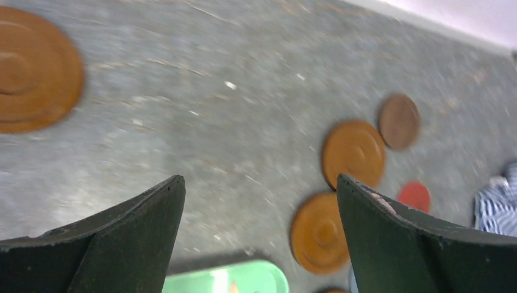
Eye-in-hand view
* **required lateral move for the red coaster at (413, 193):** right
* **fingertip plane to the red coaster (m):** 0.133
